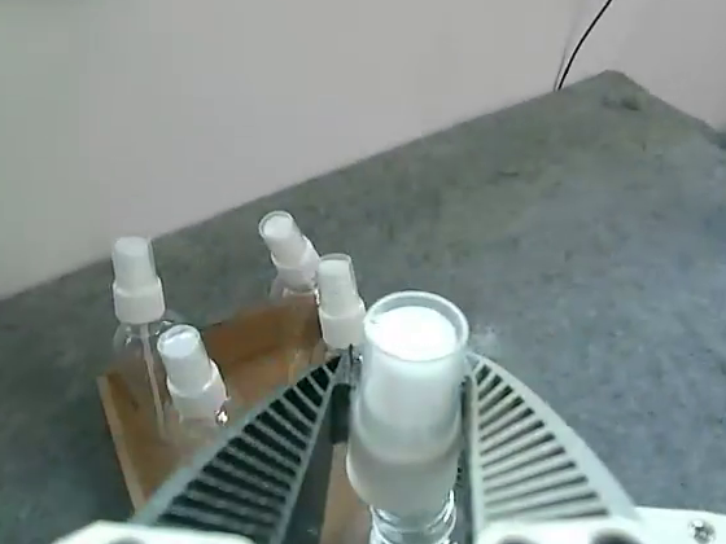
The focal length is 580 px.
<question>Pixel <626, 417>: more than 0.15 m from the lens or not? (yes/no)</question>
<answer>Yes</answer>
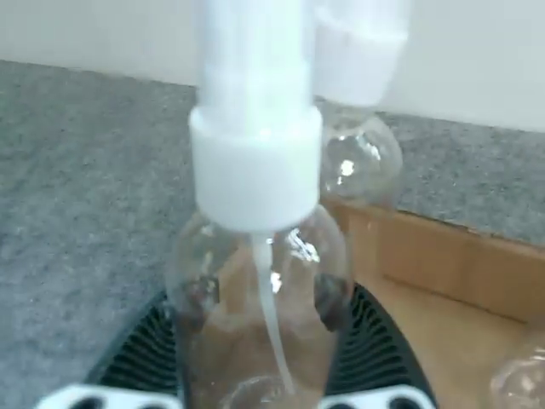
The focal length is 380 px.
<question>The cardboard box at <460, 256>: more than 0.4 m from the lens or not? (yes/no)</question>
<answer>No</answer>
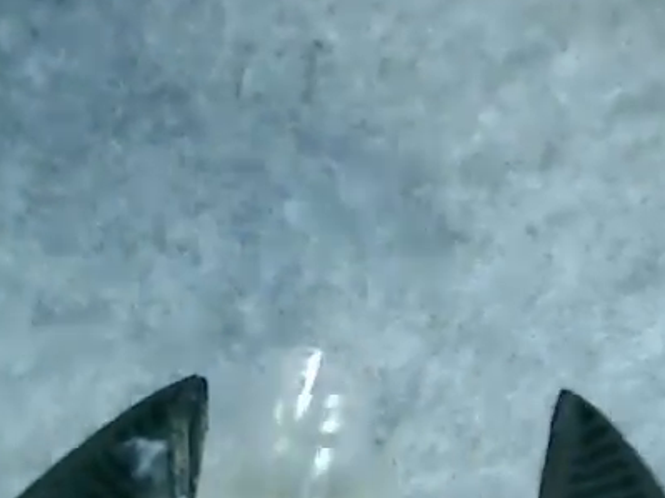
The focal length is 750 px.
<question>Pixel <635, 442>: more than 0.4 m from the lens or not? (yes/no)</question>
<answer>No</answer>
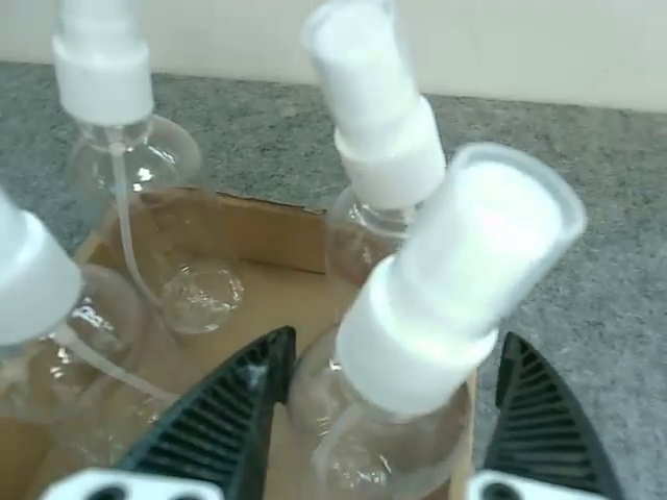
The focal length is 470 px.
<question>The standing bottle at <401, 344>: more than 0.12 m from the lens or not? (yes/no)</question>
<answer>No</answer>
